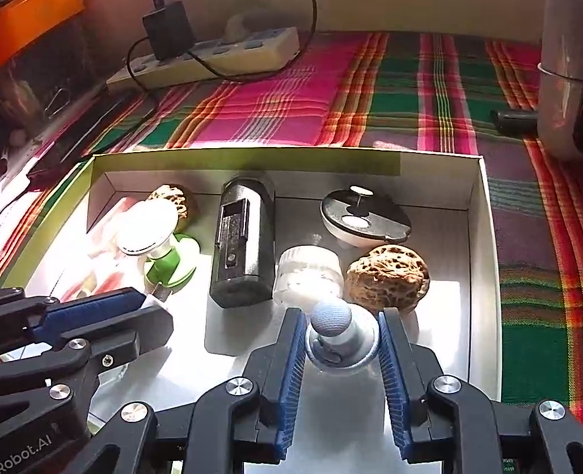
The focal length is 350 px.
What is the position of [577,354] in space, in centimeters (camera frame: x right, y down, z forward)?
(11.7, 5.1, 10.3)

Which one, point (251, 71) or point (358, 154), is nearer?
point (358, 154)

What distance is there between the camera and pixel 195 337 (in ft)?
0.495

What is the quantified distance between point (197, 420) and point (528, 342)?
0.126m

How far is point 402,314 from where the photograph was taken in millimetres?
135

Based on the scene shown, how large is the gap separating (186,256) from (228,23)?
0.308 metres

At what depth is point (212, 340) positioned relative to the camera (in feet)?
0.485

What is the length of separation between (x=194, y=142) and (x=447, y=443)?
257 mm

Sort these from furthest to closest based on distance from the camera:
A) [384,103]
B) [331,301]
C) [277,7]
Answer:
[277,7]
[384,103]
[331,301]

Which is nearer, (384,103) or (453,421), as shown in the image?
(453,421)

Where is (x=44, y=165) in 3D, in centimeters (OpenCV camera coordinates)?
(-26.6, -7.3, 29.7)

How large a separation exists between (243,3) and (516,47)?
0.351 m

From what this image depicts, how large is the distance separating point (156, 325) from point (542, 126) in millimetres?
241

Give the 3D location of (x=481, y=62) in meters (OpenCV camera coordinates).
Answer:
(0.184, -0.176, 0.279)

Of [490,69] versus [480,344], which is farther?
[490,69]

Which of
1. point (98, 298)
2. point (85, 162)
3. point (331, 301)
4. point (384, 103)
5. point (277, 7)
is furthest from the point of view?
point (277, 7)

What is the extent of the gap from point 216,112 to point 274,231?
6.76 inches

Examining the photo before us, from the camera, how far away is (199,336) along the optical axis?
0.495 ft

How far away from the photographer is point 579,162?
0.159 meters

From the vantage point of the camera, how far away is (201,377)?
13.8 centimetres

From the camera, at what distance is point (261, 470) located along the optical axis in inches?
4.27

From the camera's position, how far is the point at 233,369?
0.452ft

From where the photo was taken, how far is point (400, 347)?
0.302 feet
